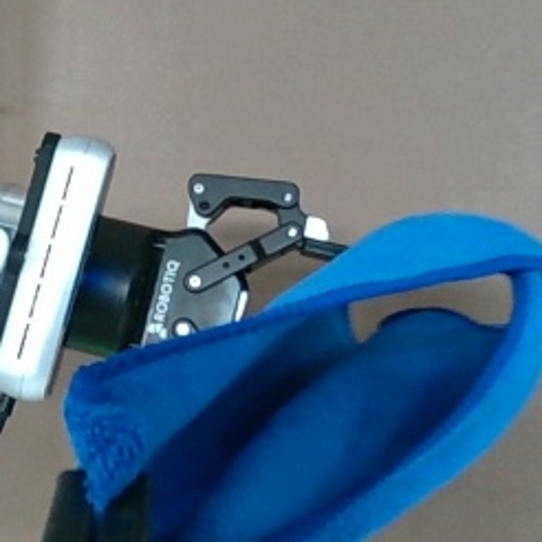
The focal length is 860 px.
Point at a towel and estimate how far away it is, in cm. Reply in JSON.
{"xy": [283, 430], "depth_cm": 19.4}
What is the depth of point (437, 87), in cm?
56.0
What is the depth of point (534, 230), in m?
0.532
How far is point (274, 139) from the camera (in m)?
0.614
